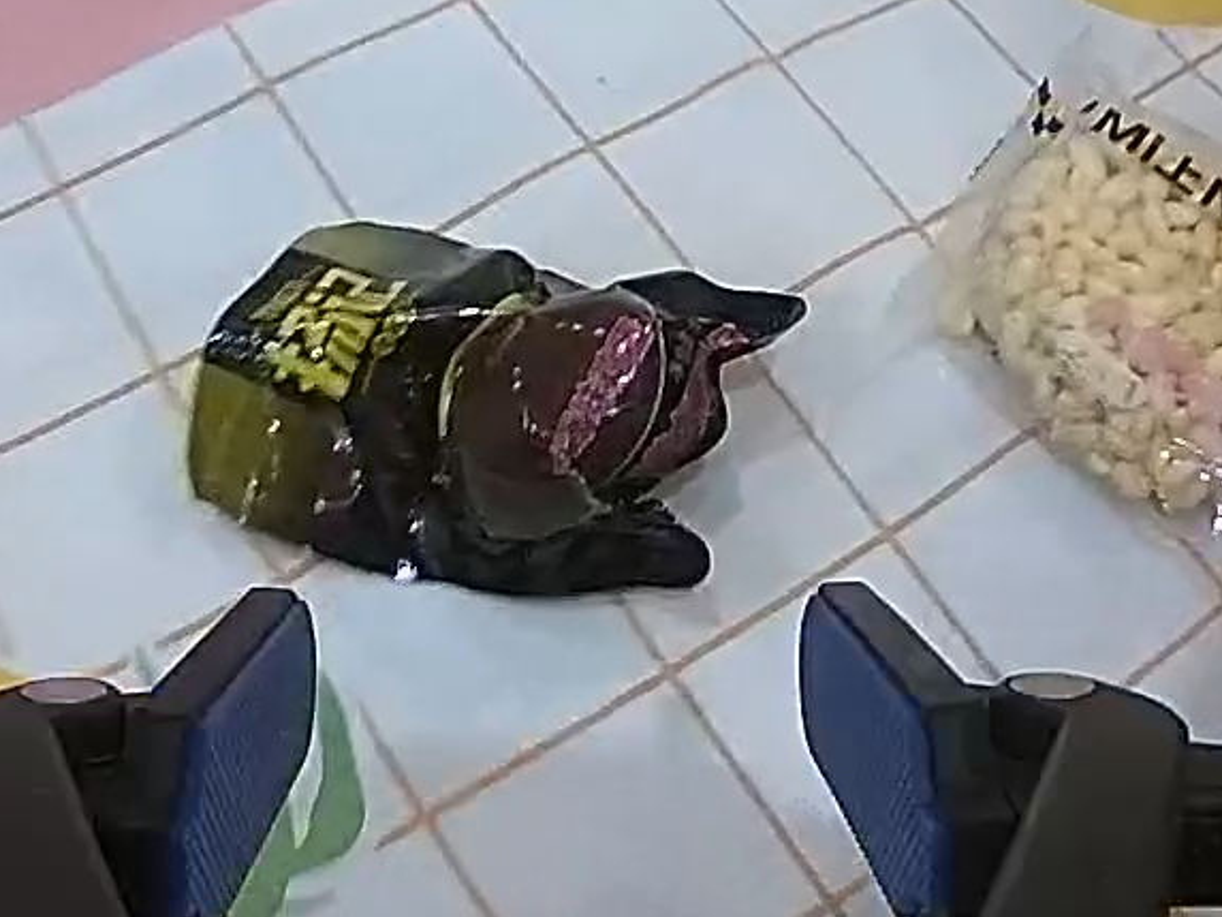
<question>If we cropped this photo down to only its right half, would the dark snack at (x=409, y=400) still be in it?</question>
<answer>No.</answer>
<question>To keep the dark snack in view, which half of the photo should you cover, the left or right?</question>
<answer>Right.</answer>
